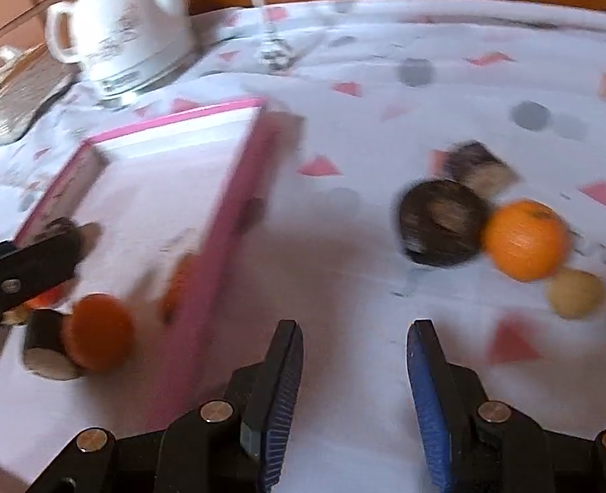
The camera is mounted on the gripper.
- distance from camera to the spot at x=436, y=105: 30 cm
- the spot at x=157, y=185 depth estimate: 31 cm
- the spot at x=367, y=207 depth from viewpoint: 25 cm
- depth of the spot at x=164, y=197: 30 cm
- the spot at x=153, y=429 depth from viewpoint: 15 cm
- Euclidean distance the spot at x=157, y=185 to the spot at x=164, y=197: 2 cm
